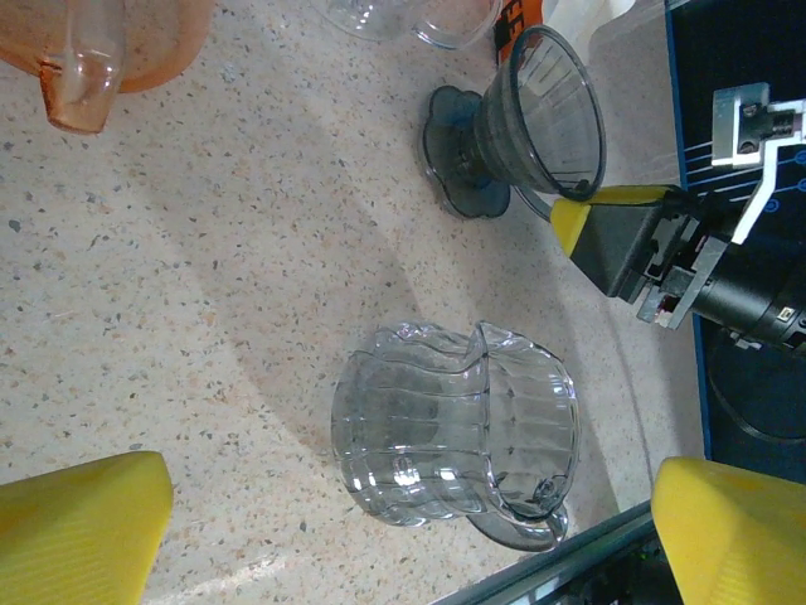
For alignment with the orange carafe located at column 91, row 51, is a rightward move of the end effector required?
no

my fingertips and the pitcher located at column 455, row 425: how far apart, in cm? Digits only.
11.1

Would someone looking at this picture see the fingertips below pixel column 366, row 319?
yes

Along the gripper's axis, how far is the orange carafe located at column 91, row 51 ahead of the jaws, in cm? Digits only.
8.1

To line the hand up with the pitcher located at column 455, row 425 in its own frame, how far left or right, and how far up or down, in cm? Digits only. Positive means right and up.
(1.9, -6.4)

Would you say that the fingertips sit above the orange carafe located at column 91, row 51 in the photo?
no

